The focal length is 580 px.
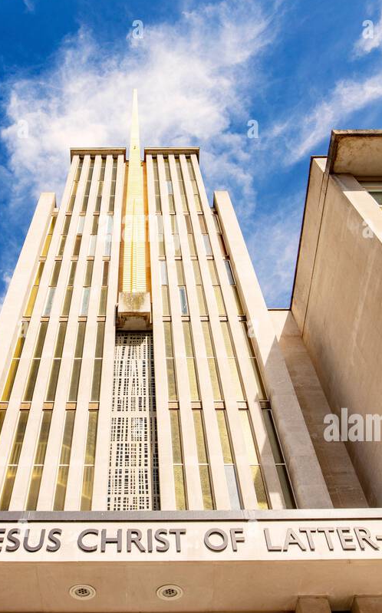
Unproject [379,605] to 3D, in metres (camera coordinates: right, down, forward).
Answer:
(2.92, 4.67, 9.81)

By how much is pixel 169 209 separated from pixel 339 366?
15.7m

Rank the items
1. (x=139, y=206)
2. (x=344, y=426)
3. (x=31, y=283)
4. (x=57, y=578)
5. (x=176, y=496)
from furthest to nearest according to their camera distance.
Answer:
(x=139, y=206) > (x=31, y=283) > (x=344, y=426) > (x=176, y=496) > (x=57, y=578)

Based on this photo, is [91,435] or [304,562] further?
[91,435]

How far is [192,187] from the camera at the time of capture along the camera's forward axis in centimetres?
3770

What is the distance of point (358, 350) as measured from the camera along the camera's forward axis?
845 inches

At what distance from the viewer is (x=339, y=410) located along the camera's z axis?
78.3 ft

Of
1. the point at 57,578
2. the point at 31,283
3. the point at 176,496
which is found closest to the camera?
the point at 57,578

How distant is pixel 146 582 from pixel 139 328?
17.0 metres

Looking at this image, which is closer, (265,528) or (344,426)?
(265,528)

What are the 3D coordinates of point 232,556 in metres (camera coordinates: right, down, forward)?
(0.61, 3.81, 9.31)

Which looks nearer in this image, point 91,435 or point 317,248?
point 91,435

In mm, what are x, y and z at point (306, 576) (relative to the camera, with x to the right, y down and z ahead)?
(1765, 4181, 9598)

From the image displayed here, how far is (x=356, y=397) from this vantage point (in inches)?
857

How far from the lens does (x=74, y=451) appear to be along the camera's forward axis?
66.2 ft

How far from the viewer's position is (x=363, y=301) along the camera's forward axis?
68.6ft

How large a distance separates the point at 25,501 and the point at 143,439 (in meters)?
4.62

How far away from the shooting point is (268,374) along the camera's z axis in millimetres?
23180

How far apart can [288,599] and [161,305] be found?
727 inches

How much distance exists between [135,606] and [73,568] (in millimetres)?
1361

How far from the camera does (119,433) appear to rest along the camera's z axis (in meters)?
21.3

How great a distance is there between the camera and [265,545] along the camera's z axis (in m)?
9.51

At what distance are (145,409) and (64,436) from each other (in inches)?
129
